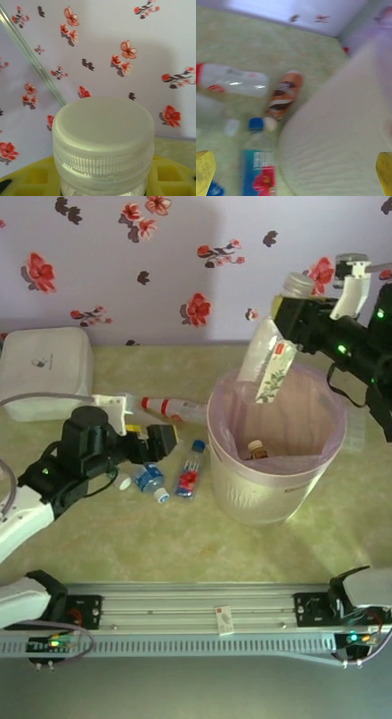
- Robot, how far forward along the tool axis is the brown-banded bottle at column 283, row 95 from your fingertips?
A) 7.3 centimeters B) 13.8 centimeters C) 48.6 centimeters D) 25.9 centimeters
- D) 25.9 centimeters
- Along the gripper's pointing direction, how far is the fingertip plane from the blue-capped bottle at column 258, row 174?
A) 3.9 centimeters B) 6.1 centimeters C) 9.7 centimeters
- C) 9.7 centimeters
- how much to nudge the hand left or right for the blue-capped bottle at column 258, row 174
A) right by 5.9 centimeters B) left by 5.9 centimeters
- B) left by 5.9 centimeters
